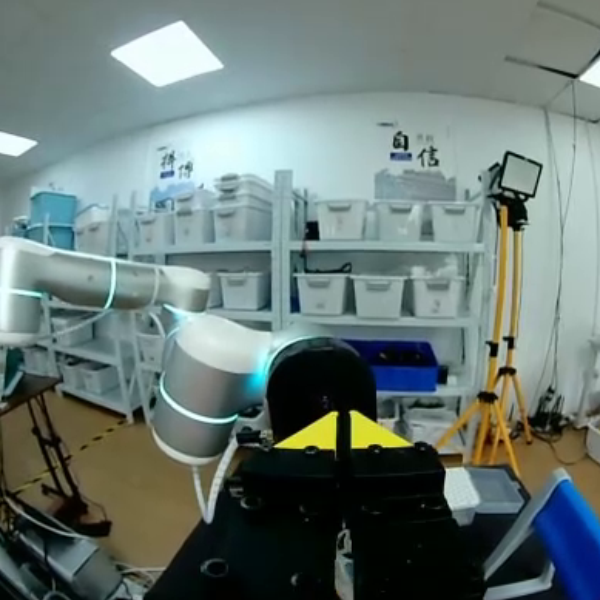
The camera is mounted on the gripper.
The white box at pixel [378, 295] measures twenty-five centimetres across.
